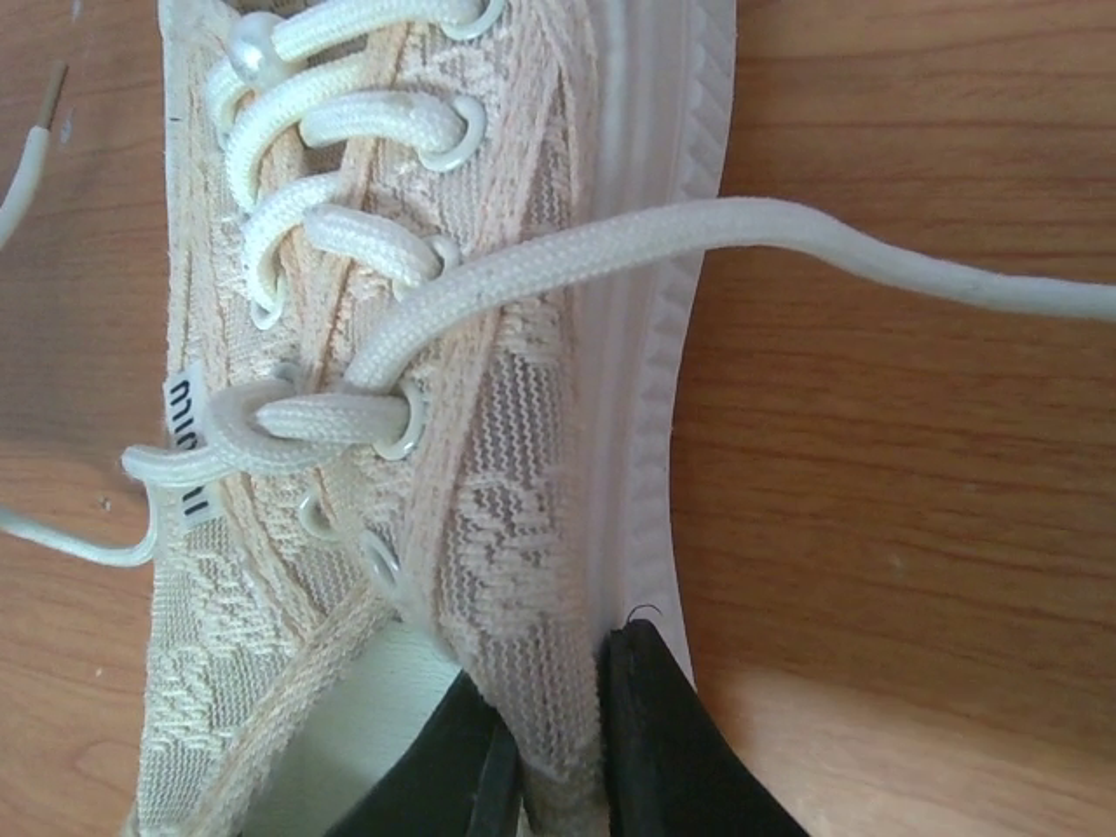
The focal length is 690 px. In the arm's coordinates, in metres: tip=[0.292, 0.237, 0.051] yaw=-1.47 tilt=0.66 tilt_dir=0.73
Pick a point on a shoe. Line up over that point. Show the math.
Shoe: pixel (405, 483)
Spot straight below the gripper: (656, 604)
Error right in the image ≈ -0.011 m
Error up in the image ≈ 0.025 m
Image right, in the arm's axes = (cos(yaw), sin(yaw)) = (cos(-1.47), sin(-1.47)) = (0.101, -0.995)
Image up, in the arm's axes = (-sin(yaw), cos(yaw)) = (0.995, 0.101)
Move = error right × image right + error up × image up = -0.011 × (0.101, -0.995) + 0.025 × (0.995, 0.101) = (0.024, 0.013) m
Target = tip + move = (0.292, 0.237) + (0.024, 0.013) = (0.316, 0.250) m
Distance to move = √(0.024² + 0.013²) = 0.027 m
Already lined up (within 0.02 m)? 0.027 ≥ 0.02, so no
